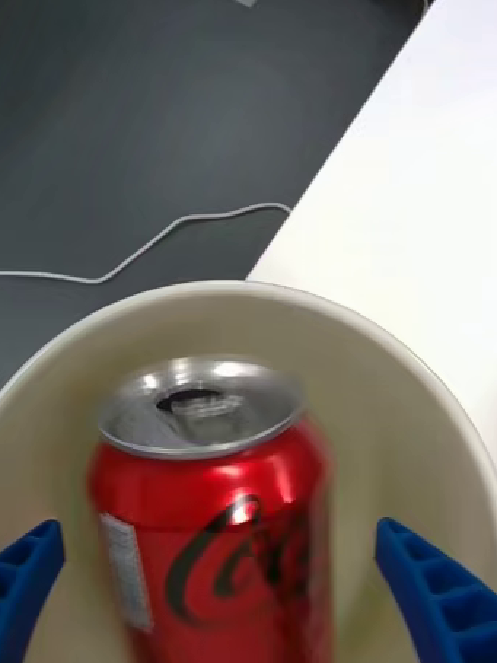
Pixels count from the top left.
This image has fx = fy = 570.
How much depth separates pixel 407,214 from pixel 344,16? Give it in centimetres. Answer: The gap is 95 cm.
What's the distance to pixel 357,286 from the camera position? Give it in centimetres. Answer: Pixel 357,286 sits about 50 cm away.
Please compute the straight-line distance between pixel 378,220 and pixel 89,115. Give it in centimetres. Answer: Just about 110 cm.
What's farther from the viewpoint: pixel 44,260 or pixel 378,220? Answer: Looks like pixel 44,260.
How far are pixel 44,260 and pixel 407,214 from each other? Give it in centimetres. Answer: Estimated: 98 cm.
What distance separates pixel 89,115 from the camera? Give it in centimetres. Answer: Roughly 140 cm.
